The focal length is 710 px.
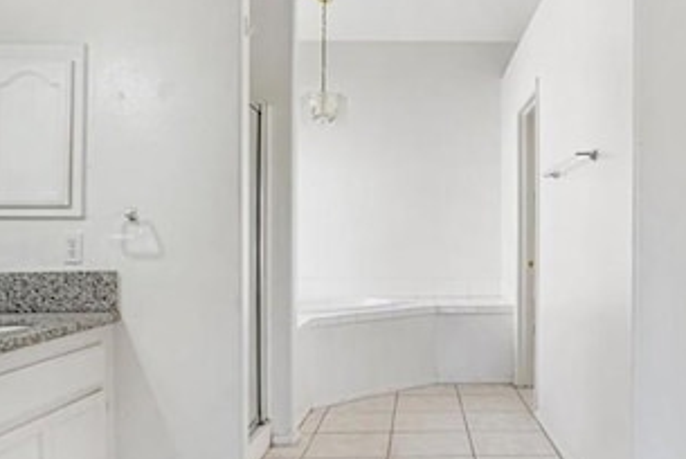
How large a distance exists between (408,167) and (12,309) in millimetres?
3717

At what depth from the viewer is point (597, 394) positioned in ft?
8.92

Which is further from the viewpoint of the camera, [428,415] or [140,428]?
[428,415]

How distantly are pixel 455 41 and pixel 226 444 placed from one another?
13.9 ft

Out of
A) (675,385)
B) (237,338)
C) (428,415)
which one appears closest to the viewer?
(675,385)

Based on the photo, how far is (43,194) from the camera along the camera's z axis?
2.80 metres

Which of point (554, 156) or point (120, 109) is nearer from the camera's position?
point (120, 109)

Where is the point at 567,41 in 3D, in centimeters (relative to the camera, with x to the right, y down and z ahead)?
(111, -91, 345)

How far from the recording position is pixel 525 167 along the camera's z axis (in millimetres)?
4987

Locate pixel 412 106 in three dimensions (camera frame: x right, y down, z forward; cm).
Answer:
(60, -100, 597)

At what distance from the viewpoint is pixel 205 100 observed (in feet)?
9.07

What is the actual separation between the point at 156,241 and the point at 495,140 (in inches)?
149

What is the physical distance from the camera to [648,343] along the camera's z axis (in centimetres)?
223

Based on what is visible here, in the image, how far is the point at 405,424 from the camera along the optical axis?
416 centimetres

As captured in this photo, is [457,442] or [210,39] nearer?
[210,39]

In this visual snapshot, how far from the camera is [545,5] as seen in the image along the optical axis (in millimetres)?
4104

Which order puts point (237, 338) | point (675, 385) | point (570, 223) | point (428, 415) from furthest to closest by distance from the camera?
point (428, 415), point (570, 223), point (237, 338), point (675, 385)

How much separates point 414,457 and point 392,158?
3.05m

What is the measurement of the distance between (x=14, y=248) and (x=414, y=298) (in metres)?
3.50

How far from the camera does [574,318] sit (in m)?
3.21

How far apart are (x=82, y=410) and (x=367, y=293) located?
3627mm

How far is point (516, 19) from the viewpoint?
5.50m

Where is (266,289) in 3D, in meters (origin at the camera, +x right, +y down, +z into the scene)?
(-0.38, 0.32, 3.78)
